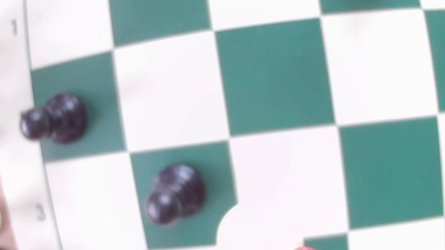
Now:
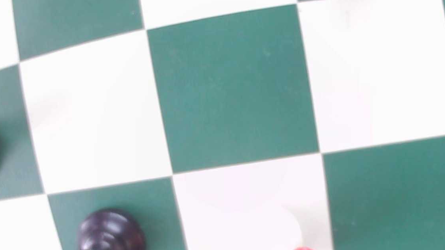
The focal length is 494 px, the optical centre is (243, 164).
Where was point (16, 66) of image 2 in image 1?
[111, 52]
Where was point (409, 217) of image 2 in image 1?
[401, 176]
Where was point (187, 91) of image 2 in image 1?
[242, 77]
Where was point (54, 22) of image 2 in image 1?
[143, 22]
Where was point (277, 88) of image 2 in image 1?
[306, 77]
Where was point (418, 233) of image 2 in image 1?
[409, 190]
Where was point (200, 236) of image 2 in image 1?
[246, 185]
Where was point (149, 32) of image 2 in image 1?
[216, 33]
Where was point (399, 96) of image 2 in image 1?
[393, 86]
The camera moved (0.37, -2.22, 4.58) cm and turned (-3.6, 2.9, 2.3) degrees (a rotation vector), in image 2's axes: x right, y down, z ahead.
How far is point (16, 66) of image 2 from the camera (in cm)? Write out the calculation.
Match in image 1: (111, 52)
Lens distortion: too large to triangulate
Depth by eye ≈ 11.9 cm
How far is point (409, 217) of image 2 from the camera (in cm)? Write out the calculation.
Match in image 1: (401, 176)
Lens distortion: too large to triangulate
Depth by eye ≈ 12.3 cm
